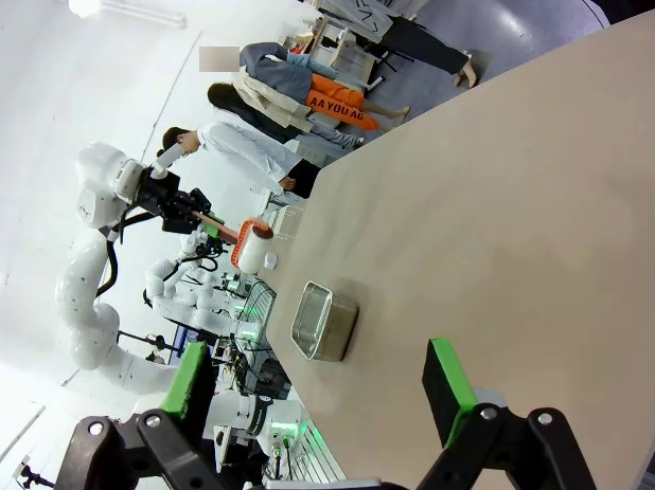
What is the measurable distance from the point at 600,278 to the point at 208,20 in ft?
15.451

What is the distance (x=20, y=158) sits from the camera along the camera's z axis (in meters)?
3.299

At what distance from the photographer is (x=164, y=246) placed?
4069mm

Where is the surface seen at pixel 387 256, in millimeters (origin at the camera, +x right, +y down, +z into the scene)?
(97, 19, 615)

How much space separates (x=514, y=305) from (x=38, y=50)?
16.906 ft

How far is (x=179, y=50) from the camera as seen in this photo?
3.806 metres

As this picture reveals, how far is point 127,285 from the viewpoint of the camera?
396.9cm

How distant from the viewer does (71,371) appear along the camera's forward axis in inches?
147.83

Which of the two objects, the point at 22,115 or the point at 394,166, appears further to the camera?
the point at 22,115

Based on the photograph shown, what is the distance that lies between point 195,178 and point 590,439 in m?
4.338

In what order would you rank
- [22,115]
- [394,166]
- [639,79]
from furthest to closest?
[22,115], [394,166], [639,79]

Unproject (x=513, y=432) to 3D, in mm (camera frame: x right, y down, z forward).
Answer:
(51, 52, 89)

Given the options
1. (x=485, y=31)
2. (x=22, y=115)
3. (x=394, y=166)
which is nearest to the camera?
(x=394, y=166)

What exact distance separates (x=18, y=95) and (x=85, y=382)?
356.0 centimetres

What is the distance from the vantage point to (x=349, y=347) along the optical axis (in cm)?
62.8

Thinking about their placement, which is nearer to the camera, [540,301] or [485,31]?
[540,301]

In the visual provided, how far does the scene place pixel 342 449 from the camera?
520mm

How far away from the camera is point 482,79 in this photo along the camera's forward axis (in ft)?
6.544

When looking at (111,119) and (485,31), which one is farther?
(111,119)

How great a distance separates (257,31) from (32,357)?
4759mm

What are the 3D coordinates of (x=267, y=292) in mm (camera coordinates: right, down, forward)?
(-389, 309, 2467)

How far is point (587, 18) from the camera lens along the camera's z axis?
1219 millimetres

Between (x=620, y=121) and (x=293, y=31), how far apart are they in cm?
450.9
